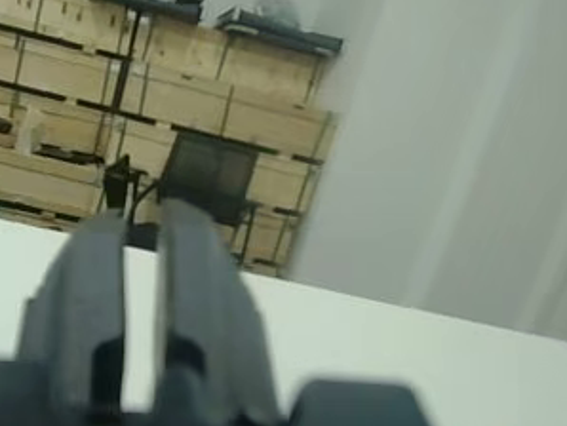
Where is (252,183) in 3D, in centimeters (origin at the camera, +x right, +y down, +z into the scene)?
(-15.1, -14.4, 280.9)

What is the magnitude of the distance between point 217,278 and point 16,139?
3.087 meters

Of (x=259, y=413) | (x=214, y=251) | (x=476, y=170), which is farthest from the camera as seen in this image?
(x=476, y=170)

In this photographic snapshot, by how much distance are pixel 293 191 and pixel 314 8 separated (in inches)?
40.47

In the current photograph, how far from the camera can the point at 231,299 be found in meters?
0.082

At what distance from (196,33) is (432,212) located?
4.706 ft

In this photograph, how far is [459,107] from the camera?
2.724m

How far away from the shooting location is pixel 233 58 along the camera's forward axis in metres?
2.974

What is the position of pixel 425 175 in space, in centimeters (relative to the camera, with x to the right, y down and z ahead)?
(60.6, -15.6, 275.2)

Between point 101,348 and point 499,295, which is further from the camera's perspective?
point 499,295

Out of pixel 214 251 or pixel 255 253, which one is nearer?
pixel 214 251

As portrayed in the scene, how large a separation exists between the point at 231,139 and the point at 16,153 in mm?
1141

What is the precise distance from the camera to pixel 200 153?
256.9cm

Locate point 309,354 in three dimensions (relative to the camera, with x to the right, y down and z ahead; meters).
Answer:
(0.023, 0.124, 0.504)

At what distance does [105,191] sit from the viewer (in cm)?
280.2

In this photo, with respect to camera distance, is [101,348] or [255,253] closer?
[101,348]

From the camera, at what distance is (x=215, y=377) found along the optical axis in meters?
0.068

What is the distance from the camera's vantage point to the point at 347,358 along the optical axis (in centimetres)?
52.7

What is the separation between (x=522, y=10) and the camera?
8.784 ft

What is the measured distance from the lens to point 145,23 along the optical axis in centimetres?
288.5

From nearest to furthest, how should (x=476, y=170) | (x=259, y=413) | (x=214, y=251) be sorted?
(x=259, y=413) < (x=214, y=251) < (x=476, y=170)

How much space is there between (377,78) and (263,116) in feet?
1.770

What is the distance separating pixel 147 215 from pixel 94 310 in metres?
2.839
